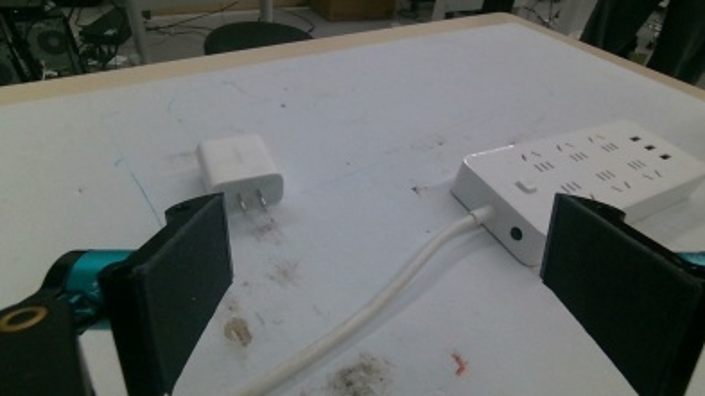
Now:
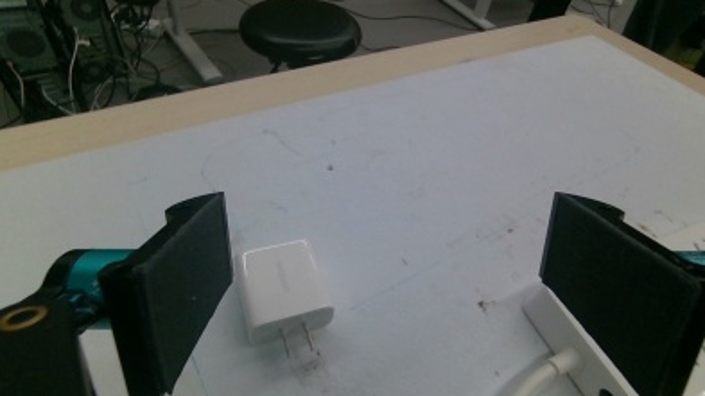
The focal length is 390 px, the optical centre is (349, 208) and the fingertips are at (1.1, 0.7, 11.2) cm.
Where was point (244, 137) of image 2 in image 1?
[206, 86]
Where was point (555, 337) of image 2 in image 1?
[475, 202]
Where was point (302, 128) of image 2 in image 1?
[257, 80]
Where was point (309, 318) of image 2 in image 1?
[262, 185]
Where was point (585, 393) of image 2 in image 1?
[500, 237]
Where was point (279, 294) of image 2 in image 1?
[235, 166]
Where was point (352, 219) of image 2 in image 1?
[302, 137]
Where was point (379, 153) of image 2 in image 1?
[326, 96]
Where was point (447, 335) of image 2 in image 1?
[385, 208]
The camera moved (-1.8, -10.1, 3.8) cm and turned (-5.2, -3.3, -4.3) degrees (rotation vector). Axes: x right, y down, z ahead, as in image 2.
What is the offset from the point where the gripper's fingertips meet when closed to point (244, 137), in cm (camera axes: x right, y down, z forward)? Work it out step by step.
In image 1: (206, 86)
Lens distortion: small
With the camera's turn undone = (206, 86) rotated by (5.2, 3.3, 4.3) degrees = (238, 39)
Shift in y = 39 - 137 = -98 px
Pixels from centre = 39 - 208 = -169 px
Depth = (focal length * move down - pixels from centre * move ahead) / shift = (390 * (-10.1) - (-169) * 3.8) / (-98) = (-3939 - (-642.2)) / (-98) = -3296.8 / (-98) = 33.6 cm
Right of the camera = (x - centre x) * depth / focal length = (244 - 349) * 33.6 / 390 = -9.0 cm
Down from the camera = (y - centre y) * depth / focal length = (137 - 208) * 33.6 / 390 = -6.1 cm
From the fingertips = (right, down, depth) - fingertips = (-9.0, -6.1, 33.6) - (1.1, 0.7, 11.2) = (-10.1, -6.8, 22.4) cm
If I closed now, would that point be between the fingertips? no
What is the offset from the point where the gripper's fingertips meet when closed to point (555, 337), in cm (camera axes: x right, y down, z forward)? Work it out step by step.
In image 1: (475, 202)
Lens distortion: small
With the camera's turn undone = (475, 202) rotated by (5.2, 3.3, 4.3) degrees = (502, 177)
Shift in y = 177 - 337 = -160 px
Pixels from centre = 177 - 208 = -31 px
Depth = (focal length * move down - pixels from centre * move ahead) / shift = (390 * (-10.1) - (-31) * 3.8) / (-160) = (-3939 - (-117.8)) / (-160) = -3821.2 / (-160) = 23.9 cm
Right of the camera = (x - centre x) * depth / focal length = (555 - 349) * 23.9 / 390 = 12.6 cm
Down from the camera = (y - centre y) * depth / focal length = (337 - 208) * 23.9 / 390 = 7.9 cm
From the fingertips = (right, down, depth) - fingertips = (12.6, 7.9, 23.9) - (1.1, 0.7, 11.2) = (11.5, 7.2, 12.7) cm
If I closed now, would that point be between the fingertips? no
